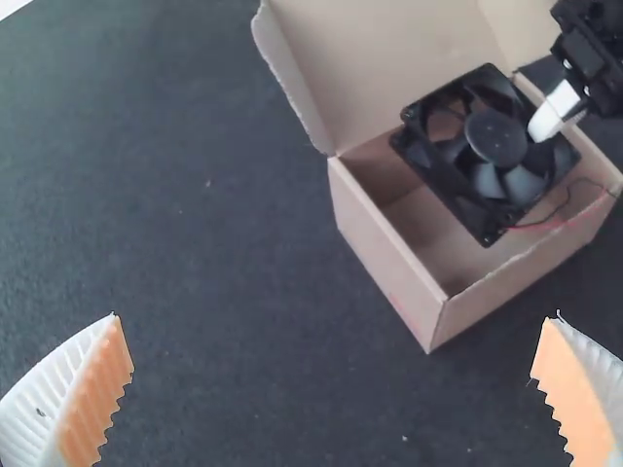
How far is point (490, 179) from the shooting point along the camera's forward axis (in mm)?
312

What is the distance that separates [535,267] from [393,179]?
0.129 metres

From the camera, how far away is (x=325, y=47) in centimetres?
33.4

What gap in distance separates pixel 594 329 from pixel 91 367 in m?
0.367

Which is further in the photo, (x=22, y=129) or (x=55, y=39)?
(x=55, y=39)

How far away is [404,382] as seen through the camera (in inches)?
14.10

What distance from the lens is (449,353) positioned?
0.367 metres

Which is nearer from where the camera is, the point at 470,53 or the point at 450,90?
the point at 450,90

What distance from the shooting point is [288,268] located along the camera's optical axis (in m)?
0.408

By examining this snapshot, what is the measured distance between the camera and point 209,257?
1.364 ft

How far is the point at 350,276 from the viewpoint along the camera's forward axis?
1.316 ft

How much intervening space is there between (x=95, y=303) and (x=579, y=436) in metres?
0.392

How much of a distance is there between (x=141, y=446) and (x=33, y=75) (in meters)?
0.506

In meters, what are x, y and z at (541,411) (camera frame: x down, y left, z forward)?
(0.119, -0.146, 0.339)

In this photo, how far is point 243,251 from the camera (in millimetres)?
417

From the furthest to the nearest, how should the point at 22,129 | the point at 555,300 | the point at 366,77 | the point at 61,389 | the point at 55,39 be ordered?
1. the point at 55,39
2. the point at 22,129
3. the point at 555,300
4. the point at 366,77
5. the point at 61,389

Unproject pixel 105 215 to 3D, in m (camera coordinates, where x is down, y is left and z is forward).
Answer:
(-0.025, 0.207, 0.443)

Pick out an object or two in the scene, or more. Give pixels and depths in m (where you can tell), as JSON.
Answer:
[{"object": "fan", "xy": [492, 150], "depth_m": 0.310}, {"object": "thin red wire", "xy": [531, 227]}]
